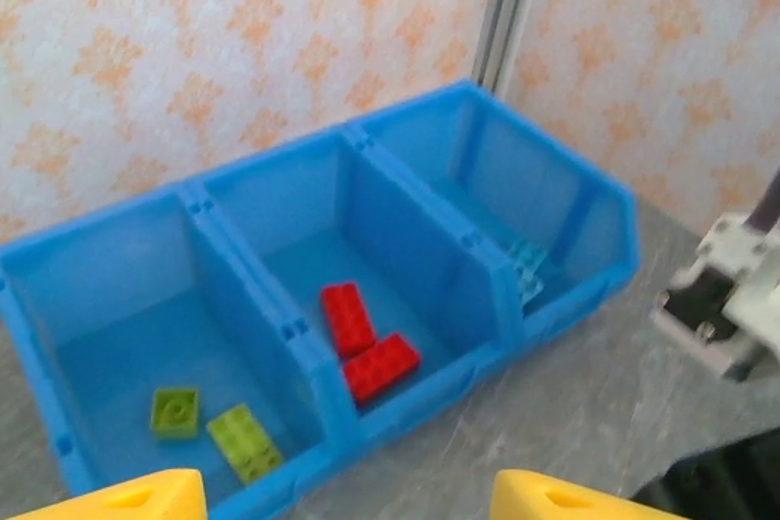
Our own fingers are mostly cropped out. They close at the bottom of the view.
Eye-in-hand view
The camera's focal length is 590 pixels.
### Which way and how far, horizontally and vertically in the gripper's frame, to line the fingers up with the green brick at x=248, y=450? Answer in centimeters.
To center the green brick at x=248, y=450 on the tool axis, the gripper moves 7 cm to the left and 22 cm down.

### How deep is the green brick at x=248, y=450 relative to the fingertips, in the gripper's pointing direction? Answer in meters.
I'd say 0.26 m.

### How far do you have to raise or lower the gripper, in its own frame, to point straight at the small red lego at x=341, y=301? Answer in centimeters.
The TCP, moving up or down in the tool frame to center on the small red lego at x=341, y=301, needs to go 16 cm down.

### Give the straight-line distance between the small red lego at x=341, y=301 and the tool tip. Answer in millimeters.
About 411 mm from the small red lego at x=341, y=301.

